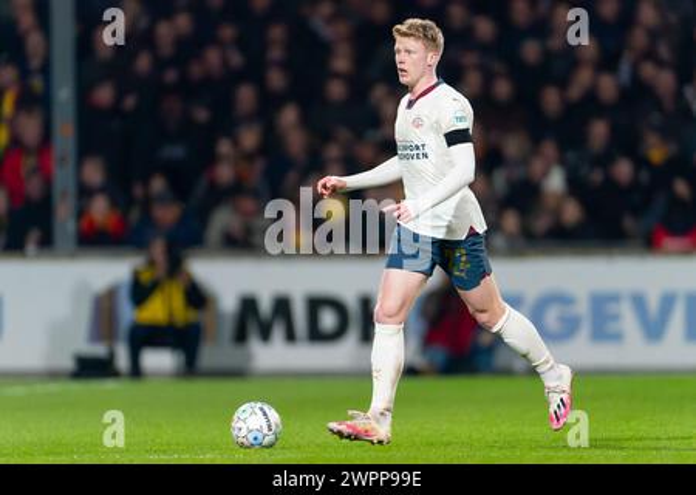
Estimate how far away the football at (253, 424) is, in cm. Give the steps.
Endpoints: (230, 424), (282, 424)
True span ≈ 27.9 cm
Span in pixels = 282 - 230 = 52 px
Focal length ≈ 2130 px
Depth = focal length × true span / span in pixels = 2130 × 27.9 / 52 = 1142.8 cm
